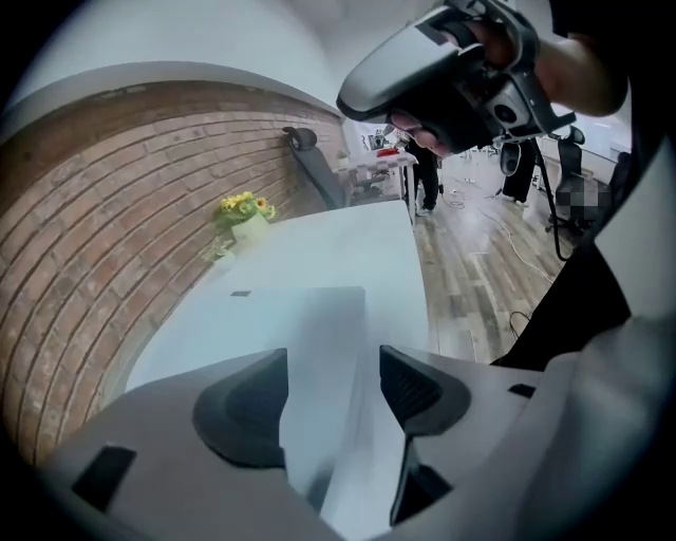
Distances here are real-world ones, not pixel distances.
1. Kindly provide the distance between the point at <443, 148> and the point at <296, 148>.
38.2 in
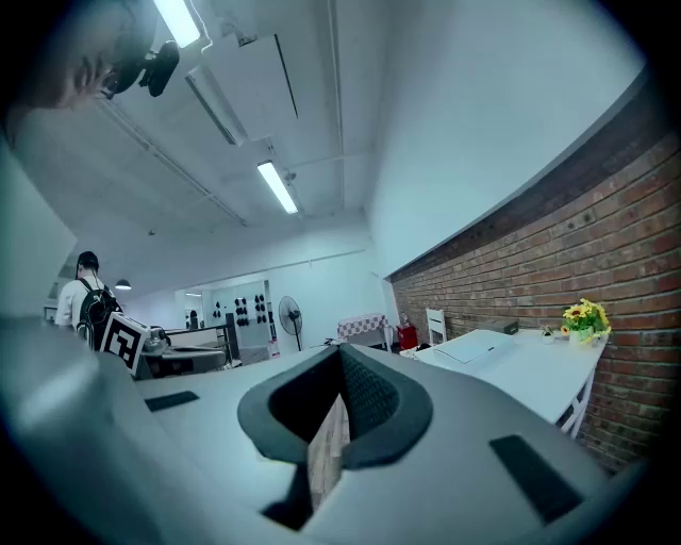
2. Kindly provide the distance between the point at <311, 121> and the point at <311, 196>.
58.4 in
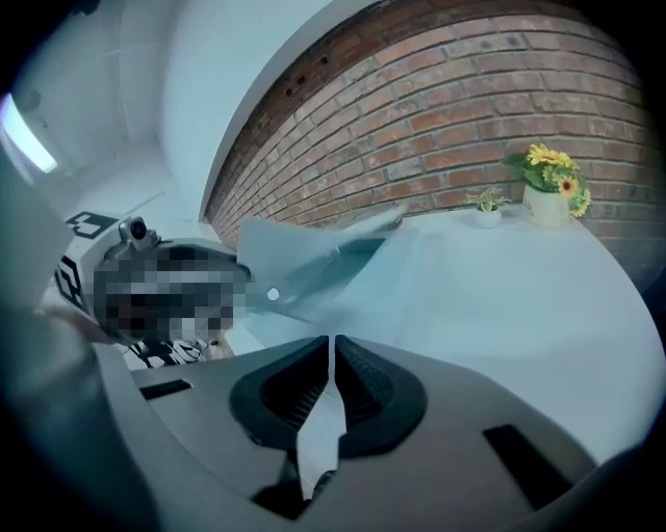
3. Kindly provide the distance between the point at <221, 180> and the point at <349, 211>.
47.1 in
